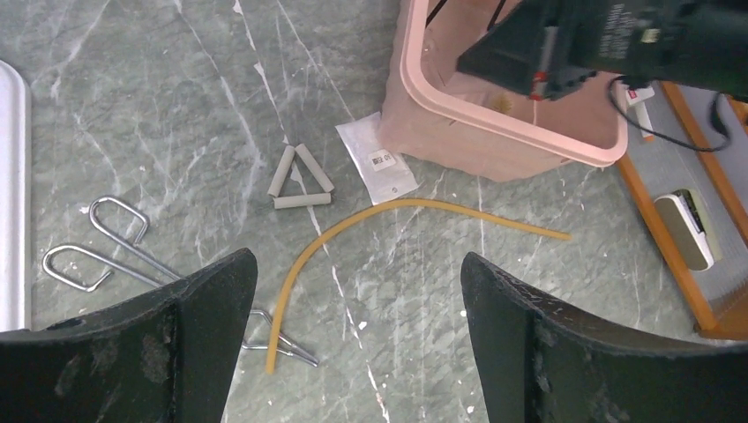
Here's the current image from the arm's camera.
(1) Along the approach axis, how far is the white triangle at (297, 179) ahead of the jaws?
A) 18.8 cm
B) 37.8 cm
Solution: A)
(2) How far away along the pointing direction is the small white packet at (377, 161) from the gripper fingertips?
A) 68.2 cm
B) 38.9 cm
C) 22.2 cm
Solution: C)
(3) Hey, is the amber tubing at (348, 220) within 30 cm of your fingertips right now?
A) No
B) Yes
Solution: B)
(4) Would you say the white triangle at (297, 179) is left or right of the gripper?
A) right
B) left
Solution: B)
(5) Measure the sideways offset of the small white packet at (377, 161) from the jaws.
Solution: Right by 0.9 cm.
